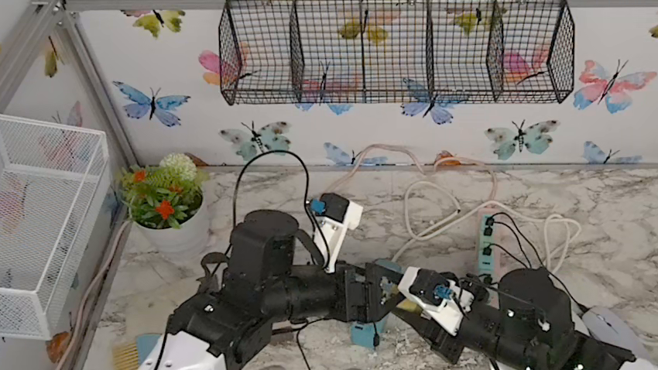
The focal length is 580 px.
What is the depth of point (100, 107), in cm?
111.1
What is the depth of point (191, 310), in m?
0.569
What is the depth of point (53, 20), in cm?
94.4
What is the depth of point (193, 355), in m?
0.528
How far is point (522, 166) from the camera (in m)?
1.275
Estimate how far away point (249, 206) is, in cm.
119.2
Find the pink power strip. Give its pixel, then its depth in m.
(485, 221), 1.042 m
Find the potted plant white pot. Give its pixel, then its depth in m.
(155, 241), 1.025 m
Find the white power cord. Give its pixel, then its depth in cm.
(407, 187), 120.2 cm
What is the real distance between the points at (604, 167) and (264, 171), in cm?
73.1
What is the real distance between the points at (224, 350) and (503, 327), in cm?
28.7
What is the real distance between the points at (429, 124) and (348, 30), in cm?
28.1
